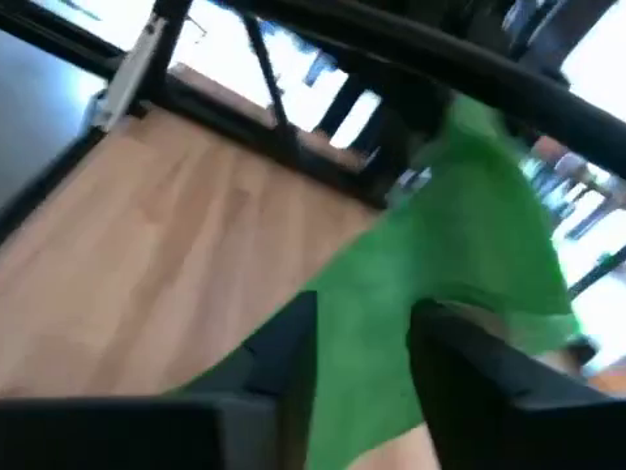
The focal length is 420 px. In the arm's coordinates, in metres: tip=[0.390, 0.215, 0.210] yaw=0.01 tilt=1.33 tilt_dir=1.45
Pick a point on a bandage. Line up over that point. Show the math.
Bandage: pixel (447, 248)
Spot straight below the gripper: (329, 348)
Error right in the picture ~ 0.014 m
Error up in the picture ~ 0.011 m
Picture right, in the arm's axes = (cos(yaw), sin(yaw)) = (cos(0.01), sin(0.01)) = (1.000, 0.010)
Picture up, in the arm's axes = (-sin(yaw), cos(yaw)) = (-0.010, 1.000)
Move = error right * picture right + error up * picture up = 0.014 * (1.000, 0.010) + 0.011 * (-0.010, 1.000) = (0.014, 0.011) m
New position = tip + move = (0.390, 0.215) + (0.014, 0.011) = (0.404, 0.226) m
Distance to move = sqrt(0.014**2 + 0.011**2) = 0.018 m
Lined up before the move (within 0.02 m)? 0.018 < 0.02, so yes
